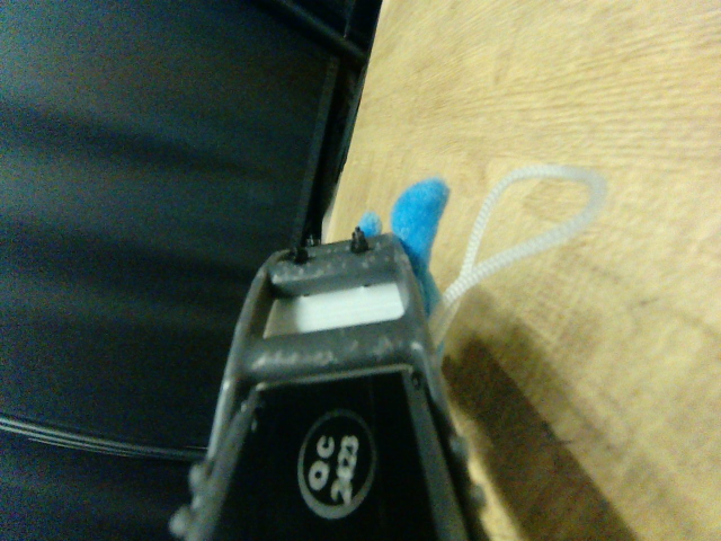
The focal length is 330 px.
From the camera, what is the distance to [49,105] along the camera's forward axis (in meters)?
0.43

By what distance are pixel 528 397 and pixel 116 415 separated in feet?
2.21

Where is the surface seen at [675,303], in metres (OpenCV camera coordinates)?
(0.082, 0.015, 0.081)

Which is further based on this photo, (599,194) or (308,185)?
(308,185)

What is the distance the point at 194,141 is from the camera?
0.49 metres

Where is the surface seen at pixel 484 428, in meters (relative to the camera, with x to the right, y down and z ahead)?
(0.055, 0.075, 0.133)

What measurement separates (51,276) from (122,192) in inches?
6.76

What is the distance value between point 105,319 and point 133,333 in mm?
46

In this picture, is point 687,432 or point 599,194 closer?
point 687,432

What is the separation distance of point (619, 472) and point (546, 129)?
0.12 m

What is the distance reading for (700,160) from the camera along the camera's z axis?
0.08m

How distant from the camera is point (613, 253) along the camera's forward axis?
0.10 metres

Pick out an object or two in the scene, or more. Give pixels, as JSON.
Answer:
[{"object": "blue toy", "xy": [418, 218]}]

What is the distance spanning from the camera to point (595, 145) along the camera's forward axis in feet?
0.36

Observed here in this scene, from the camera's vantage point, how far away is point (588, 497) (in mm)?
90

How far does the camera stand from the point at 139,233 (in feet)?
1.62

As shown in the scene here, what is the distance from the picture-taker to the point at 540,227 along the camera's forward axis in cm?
12.7

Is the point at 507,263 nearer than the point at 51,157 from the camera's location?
Yes
